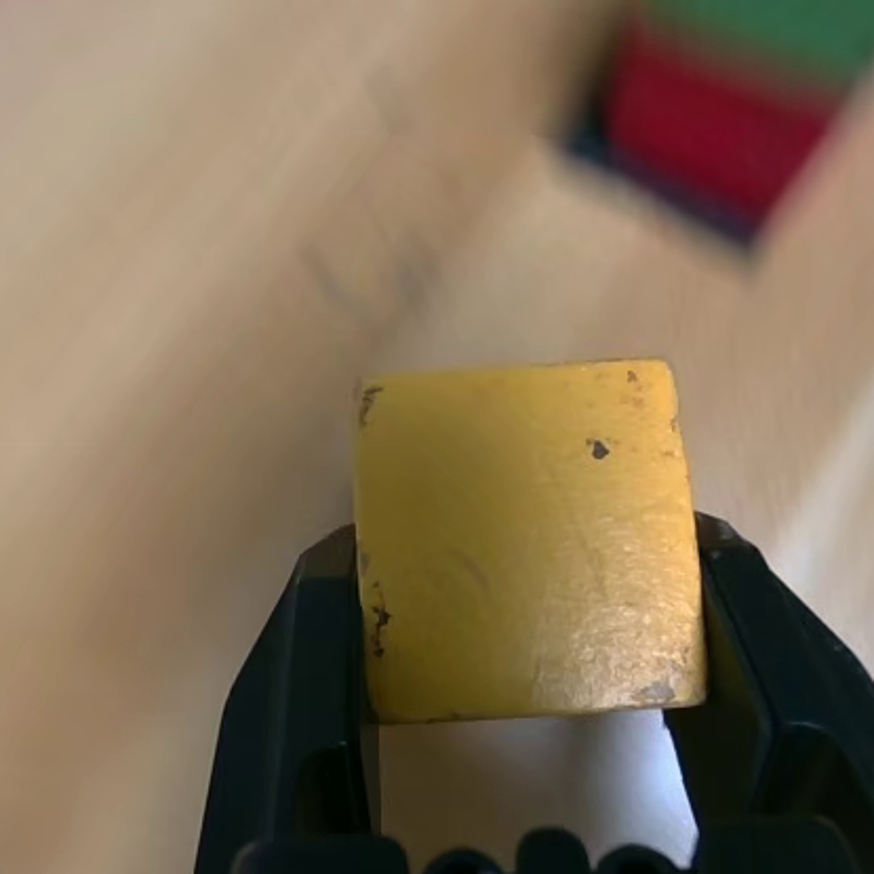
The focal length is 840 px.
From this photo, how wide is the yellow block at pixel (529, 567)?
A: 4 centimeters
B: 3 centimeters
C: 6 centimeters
A

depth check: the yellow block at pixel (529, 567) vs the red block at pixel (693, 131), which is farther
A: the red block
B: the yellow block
A

